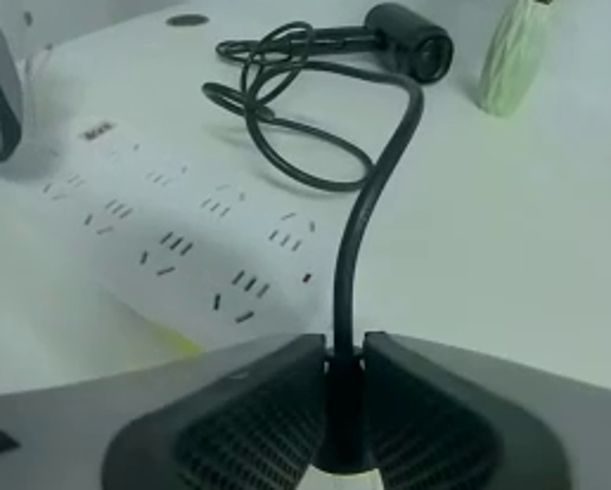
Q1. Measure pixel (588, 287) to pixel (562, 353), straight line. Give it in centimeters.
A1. 6.0

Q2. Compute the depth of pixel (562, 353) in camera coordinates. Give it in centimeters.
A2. 16.8

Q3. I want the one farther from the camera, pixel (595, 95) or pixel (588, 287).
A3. pixel (595, 95)

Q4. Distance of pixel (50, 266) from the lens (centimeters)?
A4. 19.4

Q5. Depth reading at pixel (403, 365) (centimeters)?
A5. 9.4

